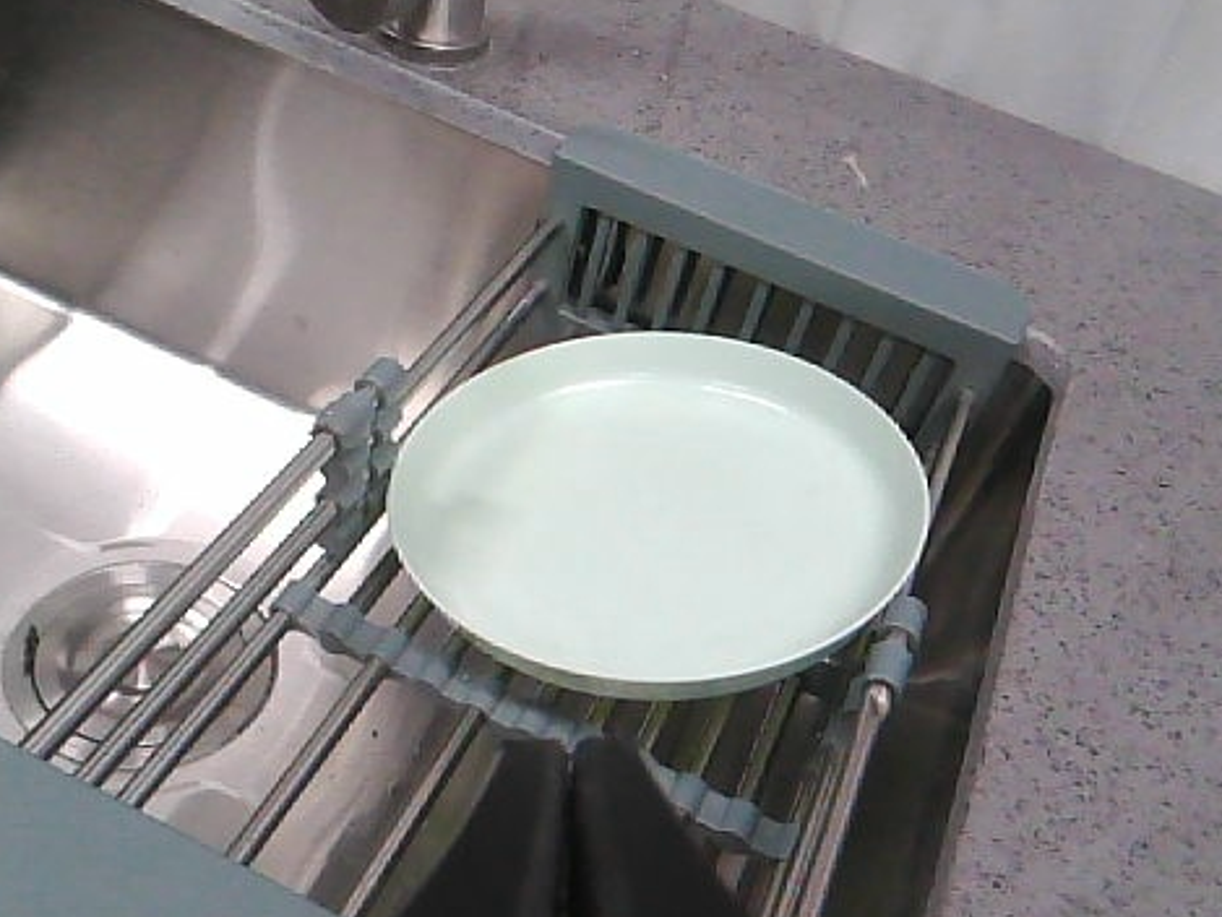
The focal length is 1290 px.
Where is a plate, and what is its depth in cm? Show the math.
Pixel: (655, 514)
Endpoints: (389, 514), (928, 514)
Span in pixels = 928 - 389 = 539 px
Real span ≈ 17.6 cm
Depth = focal length × real span / span in pixels = 1290 × 17.6 / 539 = 42.1 cm
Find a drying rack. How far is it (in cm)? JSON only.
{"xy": [660, 240], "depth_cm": 51.1}
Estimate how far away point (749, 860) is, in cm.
39.3
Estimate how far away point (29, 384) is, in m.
0.642
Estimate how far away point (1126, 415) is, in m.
0.460
